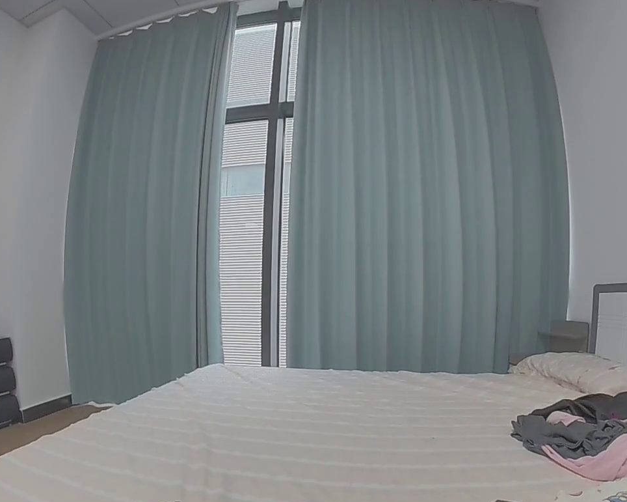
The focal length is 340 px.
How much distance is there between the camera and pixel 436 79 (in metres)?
2.00

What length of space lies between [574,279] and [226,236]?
83.33 inches

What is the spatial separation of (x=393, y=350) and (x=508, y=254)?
87.6 centimetres

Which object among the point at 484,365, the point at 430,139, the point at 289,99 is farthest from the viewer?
the point at 289,99

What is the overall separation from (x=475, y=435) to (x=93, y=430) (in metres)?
0.95

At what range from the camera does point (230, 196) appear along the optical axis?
2.17 meters

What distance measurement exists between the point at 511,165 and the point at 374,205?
874mm

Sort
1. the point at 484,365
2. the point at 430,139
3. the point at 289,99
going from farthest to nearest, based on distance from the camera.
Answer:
the point at 289,99 → the point at 430,139 → the point at 484,365

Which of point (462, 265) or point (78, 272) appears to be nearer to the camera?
point (462, 265)

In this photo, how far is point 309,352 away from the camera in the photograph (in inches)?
73.14

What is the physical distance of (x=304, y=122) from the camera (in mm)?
2077

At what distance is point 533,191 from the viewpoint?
5.973 feet

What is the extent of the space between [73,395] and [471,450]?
2.59m

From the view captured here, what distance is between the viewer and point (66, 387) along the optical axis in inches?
78.02

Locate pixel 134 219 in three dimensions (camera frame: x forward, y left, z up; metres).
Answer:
(2.127, 1.162, 0.251)

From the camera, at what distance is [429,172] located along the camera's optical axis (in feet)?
6.25

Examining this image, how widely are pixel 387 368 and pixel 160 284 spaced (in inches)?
57.80

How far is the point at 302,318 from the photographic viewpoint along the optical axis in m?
1.90

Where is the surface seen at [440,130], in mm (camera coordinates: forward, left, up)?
(1932, -727, 735)

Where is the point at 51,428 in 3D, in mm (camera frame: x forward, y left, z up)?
(1555, 1638, -960)

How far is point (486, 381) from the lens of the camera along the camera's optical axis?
1.21m

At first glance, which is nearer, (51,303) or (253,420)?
(253,420)

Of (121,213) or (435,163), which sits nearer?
(435,163)
